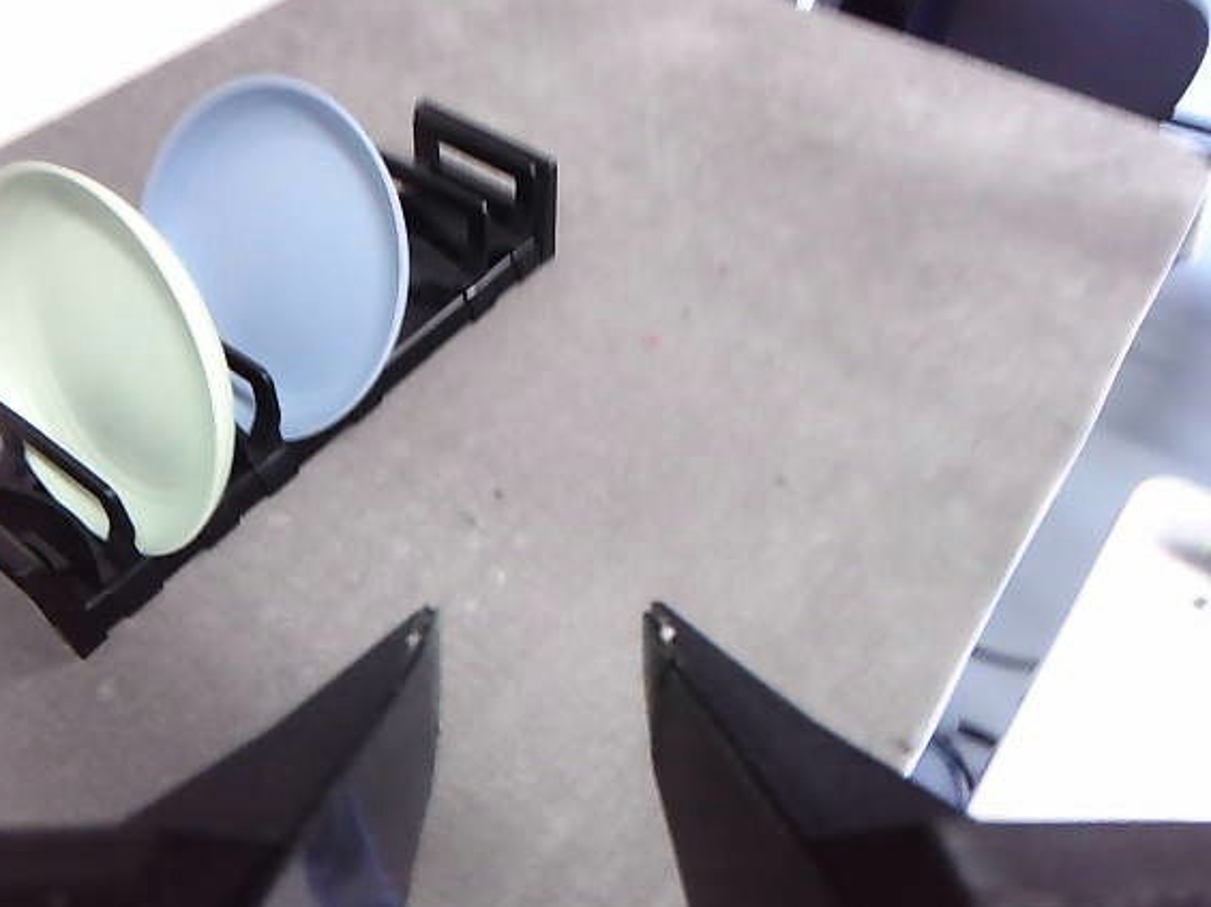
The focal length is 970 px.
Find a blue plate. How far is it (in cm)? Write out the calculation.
Location: (288, 245)
Edges: (208, 94), (378, 372)
Size in the image = sqrt((378 - 208)^2 + (372 - 94)^2) = 326 px
Actual size: about 18.3 cm
Depth = focal length * actual size / size in the image = 970 * 18.3 / 326 = 54.5 cm
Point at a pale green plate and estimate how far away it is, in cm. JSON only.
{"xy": [93, 346], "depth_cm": 51.4}
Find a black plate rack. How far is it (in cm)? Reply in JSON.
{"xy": [483, 172], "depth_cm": 71.8}
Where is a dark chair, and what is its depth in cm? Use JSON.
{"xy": [1072, 22], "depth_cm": 139.2}
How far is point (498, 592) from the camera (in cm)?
51.9
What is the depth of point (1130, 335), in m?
0.644
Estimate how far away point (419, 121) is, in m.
0.677
